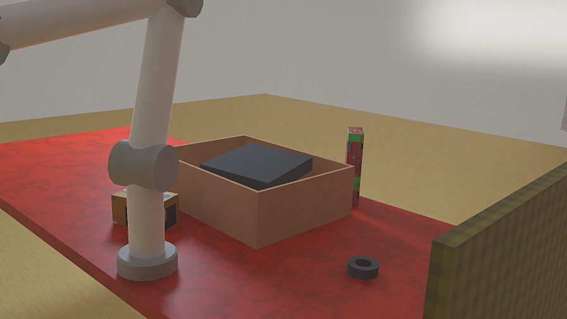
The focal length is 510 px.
Need to know the nearer one: point (15,225) or point (238,150).
Answer: Point (238,150)
How far away from the viewer does the box at (355,157) sit (m)?
Answer: 1.24 meters
Between point (15,225) and the box at (355,157), what's the distance (m)?
Answer: 2.12 meters
Can you measure point (503,280) to point (176,142) (m)?
Answer: 1.45 meters
From the camera's point of view, is point (176,142) more than 3 meters away?
Answer: No
